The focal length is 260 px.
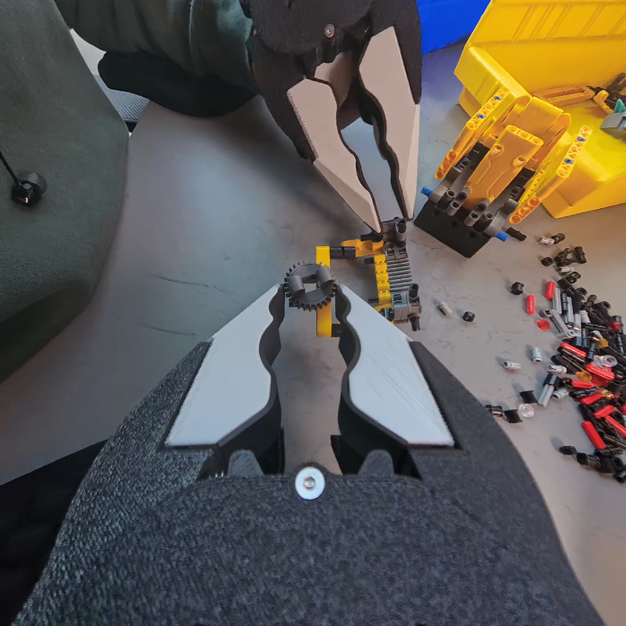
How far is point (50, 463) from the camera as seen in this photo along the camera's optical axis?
0.13 m

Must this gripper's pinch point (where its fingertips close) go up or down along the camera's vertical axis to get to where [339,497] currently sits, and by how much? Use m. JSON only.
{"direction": "down", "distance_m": 0.049}

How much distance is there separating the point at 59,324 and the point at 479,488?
9.05 inches

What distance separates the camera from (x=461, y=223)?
0.668 ft

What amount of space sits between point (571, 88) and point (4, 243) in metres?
0.59

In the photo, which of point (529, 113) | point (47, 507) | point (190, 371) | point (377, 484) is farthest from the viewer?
point (529, 113)

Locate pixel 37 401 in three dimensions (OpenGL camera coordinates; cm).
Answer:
(-15.9, -5.1, -15.1)

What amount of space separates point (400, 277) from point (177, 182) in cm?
20.4

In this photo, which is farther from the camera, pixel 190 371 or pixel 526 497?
pixel 190 371

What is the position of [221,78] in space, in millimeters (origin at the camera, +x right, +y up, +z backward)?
(-88, 227, -254)

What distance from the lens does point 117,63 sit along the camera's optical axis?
0.844 ft

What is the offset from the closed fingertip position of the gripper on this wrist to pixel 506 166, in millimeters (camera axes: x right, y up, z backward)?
(128, 82, -21)

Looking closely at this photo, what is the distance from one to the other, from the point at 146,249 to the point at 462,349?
9.62 inches

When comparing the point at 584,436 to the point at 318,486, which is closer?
the point at 318,486

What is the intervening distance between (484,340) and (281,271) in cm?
16.0

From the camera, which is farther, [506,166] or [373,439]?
[506,166]

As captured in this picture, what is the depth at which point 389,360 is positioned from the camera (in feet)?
0.28

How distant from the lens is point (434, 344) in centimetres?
18.9

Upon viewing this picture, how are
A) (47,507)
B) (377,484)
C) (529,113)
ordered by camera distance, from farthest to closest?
(529,113) > (47,507) > (377,484)

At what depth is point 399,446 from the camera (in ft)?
0.21

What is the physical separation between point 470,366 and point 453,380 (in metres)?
0.13

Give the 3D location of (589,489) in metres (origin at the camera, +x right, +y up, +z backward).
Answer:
(0.167, -0.107, -0.159)

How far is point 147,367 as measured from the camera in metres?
0.16

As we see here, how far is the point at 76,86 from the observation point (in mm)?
193

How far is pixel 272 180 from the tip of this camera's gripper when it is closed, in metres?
0.14

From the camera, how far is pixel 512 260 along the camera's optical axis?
0.23m

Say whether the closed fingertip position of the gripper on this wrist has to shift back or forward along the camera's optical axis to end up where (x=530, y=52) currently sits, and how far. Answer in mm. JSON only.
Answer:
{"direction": "forward", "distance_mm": 139}
